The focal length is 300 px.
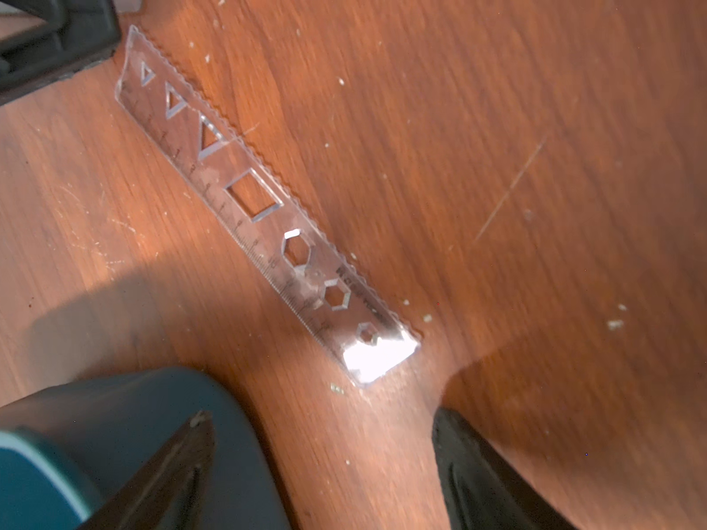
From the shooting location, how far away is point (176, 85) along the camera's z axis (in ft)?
0.369

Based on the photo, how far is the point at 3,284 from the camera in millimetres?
206

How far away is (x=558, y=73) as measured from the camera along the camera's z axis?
2.95 inches

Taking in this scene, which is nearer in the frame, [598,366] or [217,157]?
[598,366]

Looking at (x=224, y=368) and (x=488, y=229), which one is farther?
(x=224, y=368)

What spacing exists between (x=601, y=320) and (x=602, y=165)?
0.036m

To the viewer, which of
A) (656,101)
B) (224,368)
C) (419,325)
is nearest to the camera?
(656,101)

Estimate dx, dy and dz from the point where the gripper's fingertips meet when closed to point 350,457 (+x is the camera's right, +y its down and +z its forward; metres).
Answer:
(0.006, 0.023, 0.026)

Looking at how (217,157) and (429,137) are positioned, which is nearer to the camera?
(429,137)

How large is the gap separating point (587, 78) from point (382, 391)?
0.101 meters

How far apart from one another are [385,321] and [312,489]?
0.086 m

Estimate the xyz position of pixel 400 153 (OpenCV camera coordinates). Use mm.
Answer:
(14, -31, 90)

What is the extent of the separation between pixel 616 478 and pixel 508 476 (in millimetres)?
40

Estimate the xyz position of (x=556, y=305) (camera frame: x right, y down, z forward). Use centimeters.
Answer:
(5.4, 1.0, 8.5)

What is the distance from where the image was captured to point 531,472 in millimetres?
98

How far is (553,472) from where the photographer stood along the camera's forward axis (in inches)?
3.76

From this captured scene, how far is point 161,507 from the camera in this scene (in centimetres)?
6.2

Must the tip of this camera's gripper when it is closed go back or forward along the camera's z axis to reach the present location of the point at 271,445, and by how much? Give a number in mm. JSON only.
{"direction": "forward", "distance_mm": 41}

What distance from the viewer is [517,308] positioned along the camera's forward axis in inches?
3.50

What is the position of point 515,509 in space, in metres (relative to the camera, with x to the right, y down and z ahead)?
(0.035, 0.049, 0.068)

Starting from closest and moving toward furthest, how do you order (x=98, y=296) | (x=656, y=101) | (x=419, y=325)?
(x=656, y=101) → (x=419, y=325) → (x=98, y=296)

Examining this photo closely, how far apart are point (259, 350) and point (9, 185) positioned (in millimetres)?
206

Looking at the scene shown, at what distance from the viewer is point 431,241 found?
9.3cm

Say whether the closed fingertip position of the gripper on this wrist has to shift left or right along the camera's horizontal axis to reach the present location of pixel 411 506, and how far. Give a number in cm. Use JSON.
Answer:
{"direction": "right", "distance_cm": 2.9}

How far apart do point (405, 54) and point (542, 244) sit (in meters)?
0.061

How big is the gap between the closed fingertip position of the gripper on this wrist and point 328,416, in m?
0.027

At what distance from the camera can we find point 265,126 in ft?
0.340
